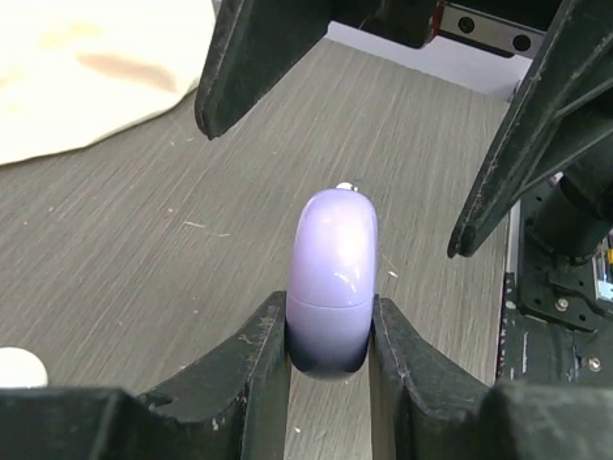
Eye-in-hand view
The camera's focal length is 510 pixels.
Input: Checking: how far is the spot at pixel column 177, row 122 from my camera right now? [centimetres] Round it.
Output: 51 cm
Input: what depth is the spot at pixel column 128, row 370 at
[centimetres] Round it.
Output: 33 cm
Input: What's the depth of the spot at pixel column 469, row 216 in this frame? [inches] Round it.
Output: 5 in
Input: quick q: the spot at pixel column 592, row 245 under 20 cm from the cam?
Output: No
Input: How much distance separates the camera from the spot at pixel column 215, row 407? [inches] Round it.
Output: 3 in
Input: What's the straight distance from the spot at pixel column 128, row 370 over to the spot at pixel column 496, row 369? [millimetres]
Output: 265 mm
